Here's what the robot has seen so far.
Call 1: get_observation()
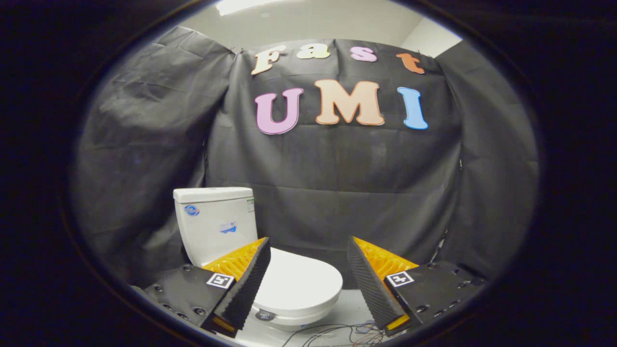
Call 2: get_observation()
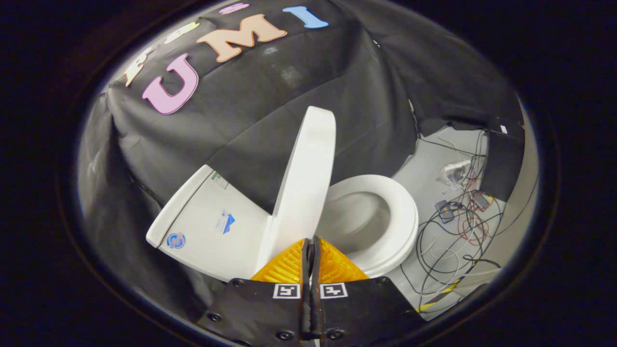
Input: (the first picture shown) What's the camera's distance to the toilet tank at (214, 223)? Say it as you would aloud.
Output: Forty-eight centimetres.
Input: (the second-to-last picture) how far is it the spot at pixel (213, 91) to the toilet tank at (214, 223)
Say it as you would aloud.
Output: Ninety-two centimetres.
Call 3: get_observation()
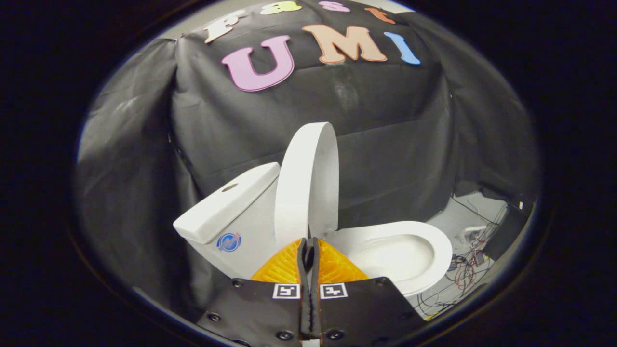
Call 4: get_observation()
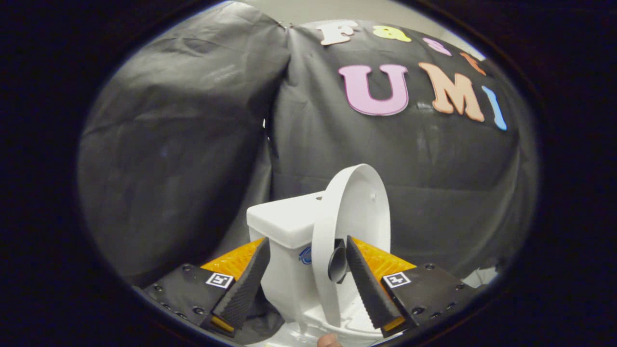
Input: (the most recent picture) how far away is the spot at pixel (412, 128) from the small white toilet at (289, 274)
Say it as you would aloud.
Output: Sixty-seven centimetres.
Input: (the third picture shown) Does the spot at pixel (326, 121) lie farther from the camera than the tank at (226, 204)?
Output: Yes.
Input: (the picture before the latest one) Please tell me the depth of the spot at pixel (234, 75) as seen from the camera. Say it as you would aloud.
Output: Forty-six centimetres.
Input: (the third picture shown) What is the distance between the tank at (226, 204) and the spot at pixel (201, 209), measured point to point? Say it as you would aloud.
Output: Six centimetres.
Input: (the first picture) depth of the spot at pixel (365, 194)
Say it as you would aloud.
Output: Seventy-five centimetres.
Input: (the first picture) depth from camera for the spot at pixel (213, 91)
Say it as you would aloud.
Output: Seventy-one centimetres.
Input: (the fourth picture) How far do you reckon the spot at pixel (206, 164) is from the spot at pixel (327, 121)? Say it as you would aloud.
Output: Fifty centimetres.
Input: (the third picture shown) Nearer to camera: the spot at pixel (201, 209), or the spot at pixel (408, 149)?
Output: The spot at pixel (201, 209).
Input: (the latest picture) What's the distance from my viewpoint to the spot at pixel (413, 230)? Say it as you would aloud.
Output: Fifty-five centimetres.
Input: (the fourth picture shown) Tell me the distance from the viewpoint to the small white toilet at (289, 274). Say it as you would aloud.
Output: Nineteen centimetres.
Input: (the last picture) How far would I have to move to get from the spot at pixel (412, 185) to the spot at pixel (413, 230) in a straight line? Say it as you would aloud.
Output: Twenty-three centimetres.
